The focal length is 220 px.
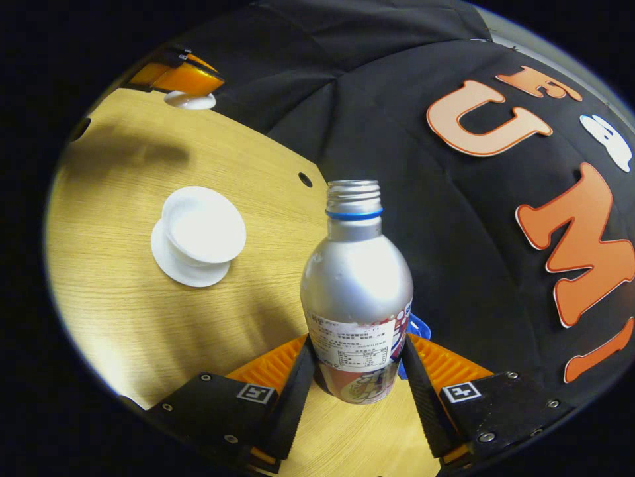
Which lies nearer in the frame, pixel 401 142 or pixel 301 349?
pixel 301 349

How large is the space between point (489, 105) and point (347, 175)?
0.547 meters

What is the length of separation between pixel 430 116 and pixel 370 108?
8.66 inches

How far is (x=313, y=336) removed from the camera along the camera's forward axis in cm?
10.9

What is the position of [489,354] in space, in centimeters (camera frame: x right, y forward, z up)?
(43.3, 34.3, -35.2)

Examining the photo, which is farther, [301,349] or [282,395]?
[301,349]

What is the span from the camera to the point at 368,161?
608 millimetres

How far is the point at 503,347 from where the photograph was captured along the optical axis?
0.316 metres

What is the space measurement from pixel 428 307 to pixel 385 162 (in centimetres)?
48.1

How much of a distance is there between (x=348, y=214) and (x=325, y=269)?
1.16 inches

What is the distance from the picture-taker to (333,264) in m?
0.095

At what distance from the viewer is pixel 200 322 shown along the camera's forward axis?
0.179 m

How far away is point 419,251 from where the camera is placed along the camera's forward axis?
502 millimetres

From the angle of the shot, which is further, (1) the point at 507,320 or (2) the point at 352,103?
(2) the point at 352,103

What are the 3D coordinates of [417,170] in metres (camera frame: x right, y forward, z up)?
(0.262, 0.508, 0.213)

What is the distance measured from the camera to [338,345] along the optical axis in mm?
96

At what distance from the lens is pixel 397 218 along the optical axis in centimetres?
54.7

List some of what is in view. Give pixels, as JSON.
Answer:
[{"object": "silver water bottle", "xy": [355, 291]}, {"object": "teacup", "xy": [199, 234]}]
